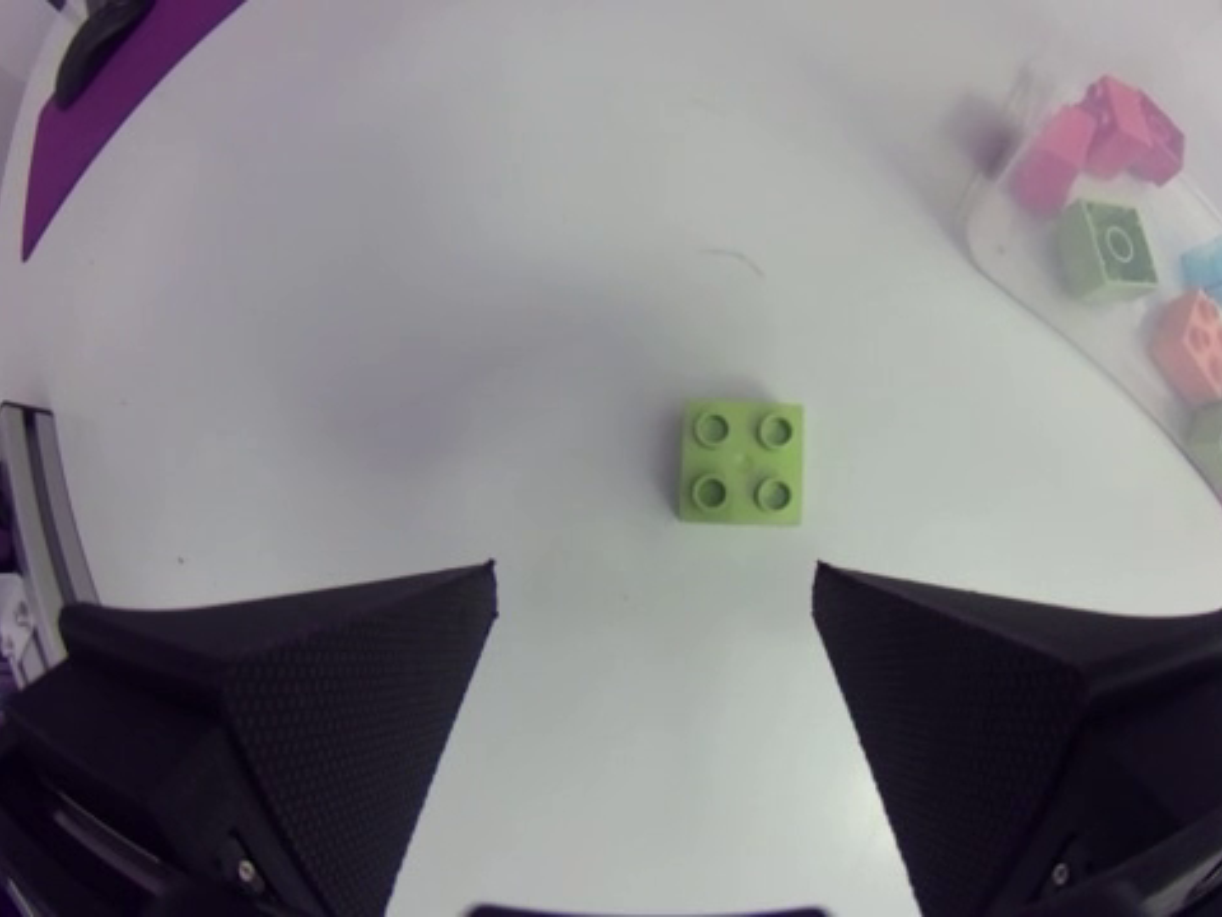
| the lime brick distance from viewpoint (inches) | 6 |
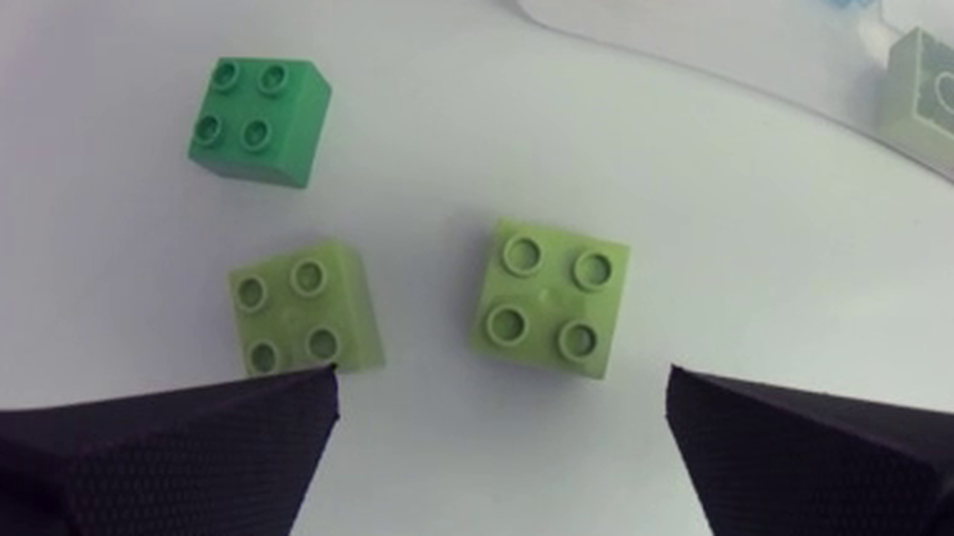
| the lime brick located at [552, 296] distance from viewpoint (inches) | 5 |
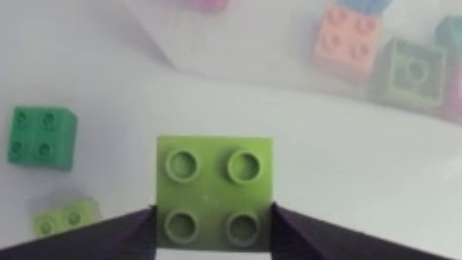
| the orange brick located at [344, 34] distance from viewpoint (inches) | 6 |
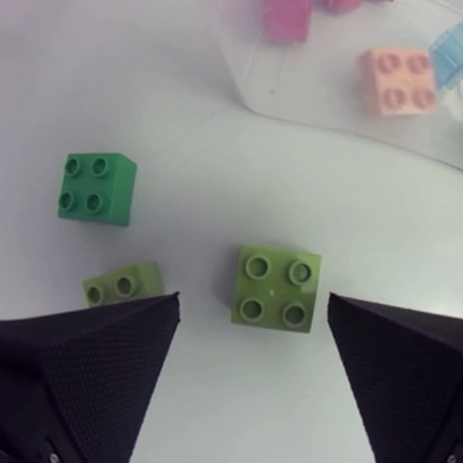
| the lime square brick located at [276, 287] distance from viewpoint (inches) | 4 |
